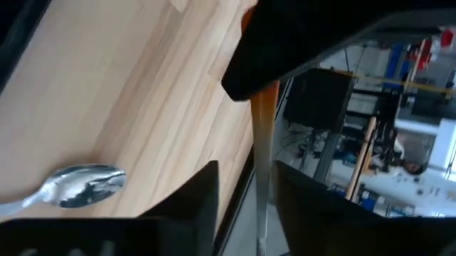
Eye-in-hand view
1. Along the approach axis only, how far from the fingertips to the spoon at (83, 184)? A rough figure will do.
around 7 centimetres
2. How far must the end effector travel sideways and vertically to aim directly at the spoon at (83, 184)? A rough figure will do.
left: 13 centimetres, down: 6 centimetres
